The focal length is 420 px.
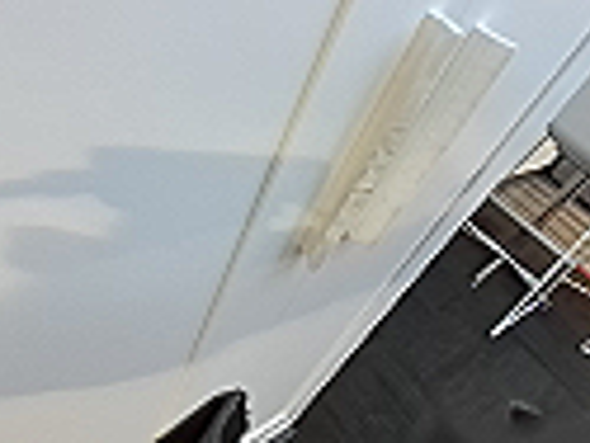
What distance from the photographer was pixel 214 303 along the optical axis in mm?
381

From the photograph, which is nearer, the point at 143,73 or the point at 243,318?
the point at 143,73

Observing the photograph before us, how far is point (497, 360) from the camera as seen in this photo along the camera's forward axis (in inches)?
67.09

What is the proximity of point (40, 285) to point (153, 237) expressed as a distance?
66 millimetres

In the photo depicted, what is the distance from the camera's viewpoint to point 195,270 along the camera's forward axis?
0.323 m

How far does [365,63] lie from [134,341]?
0.275 m

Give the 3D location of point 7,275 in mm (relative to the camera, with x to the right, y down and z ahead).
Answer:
(-144, 27, 211)

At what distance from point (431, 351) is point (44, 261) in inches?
63.43

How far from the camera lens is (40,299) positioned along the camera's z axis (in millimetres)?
240

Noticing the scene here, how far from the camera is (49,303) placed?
0.814ft

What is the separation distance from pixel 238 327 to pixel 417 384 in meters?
1.218

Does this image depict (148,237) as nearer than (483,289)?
Yes

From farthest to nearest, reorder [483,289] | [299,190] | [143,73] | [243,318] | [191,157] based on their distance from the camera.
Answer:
[483,289]
[243,318]
[299,190]
[191,157]
[143,73]

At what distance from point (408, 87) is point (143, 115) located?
0.157m

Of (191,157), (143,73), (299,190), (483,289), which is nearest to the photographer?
(143,73)

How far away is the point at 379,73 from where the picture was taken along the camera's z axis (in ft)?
0.873

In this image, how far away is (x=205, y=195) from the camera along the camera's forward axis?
26.2 cm

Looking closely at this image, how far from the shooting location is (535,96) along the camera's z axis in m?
0.489

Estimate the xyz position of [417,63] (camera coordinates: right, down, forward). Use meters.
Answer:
(0.074, -0.095, 0.256)

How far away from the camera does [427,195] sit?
51.3 cm

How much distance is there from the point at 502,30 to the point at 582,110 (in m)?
1.452

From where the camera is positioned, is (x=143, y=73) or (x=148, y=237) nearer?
(x=143, y=73)

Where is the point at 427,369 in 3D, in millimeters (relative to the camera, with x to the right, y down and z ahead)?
(485, 546, 1530)
